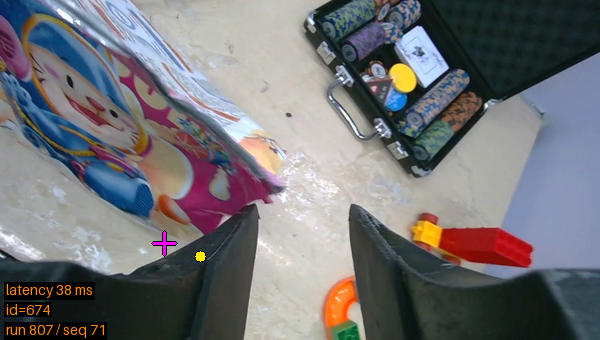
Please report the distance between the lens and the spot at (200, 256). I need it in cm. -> 8.5
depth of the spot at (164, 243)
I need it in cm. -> 36.4
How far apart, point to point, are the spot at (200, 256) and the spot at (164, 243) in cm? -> 31.7
